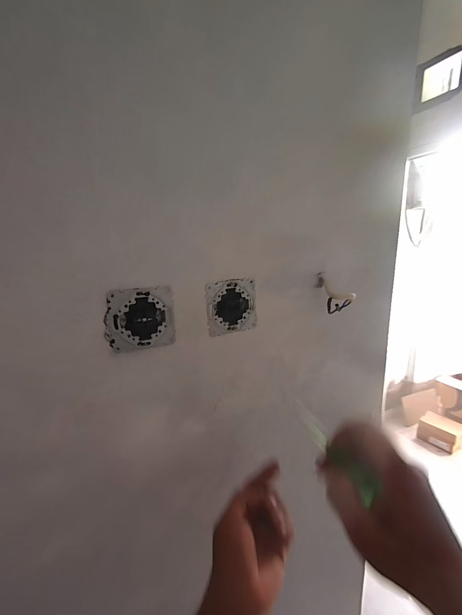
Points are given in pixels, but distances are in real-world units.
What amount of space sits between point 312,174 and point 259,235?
10.6 centimetres

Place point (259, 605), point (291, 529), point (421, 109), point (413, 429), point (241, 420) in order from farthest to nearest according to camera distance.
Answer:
1. point (413, 429)
2. point (421, 109)
3. point (241, 420)
4. point (291, 529)
5. point (259, 605)

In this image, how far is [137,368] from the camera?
33.4 centimetres

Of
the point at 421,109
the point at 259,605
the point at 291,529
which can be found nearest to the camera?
the point at 259,605

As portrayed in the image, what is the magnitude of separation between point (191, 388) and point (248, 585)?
20.7 centimetres

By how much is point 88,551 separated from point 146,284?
0.347 m

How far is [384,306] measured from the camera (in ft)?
1.676

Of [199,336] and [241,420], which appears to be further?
[241,420]

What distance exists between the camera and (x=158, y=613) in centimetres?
38.0

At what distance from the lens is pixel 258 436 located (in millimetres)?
422

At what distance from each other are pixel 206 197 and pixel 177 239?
0.061 m

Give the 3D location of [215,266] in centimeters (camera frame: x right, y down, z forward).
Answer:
(-1.9, -5.1, 35.7)

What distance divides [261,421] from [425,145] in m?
2.251

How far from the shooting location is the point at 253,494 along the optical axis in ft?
1.134

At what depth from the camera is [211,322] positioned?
0.366 meters

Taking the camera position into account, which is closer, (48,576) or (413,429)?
(48,576)

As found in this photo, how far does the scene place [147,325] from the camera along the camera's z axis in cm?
33.0

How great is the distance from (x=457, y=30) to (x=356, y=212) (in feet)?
6.805

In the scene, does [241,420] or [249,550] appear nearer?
[249,550]

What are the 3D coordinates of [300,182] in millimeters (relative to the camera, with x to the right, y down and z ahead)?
(90, -162, 366)

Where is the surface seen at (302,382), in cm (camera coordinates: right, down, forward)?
(11.6, 12.0, 45.4)

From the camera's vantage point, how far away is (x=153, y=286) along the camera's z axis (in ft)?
1.073

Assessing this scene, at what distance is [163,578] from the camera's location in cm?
38.5
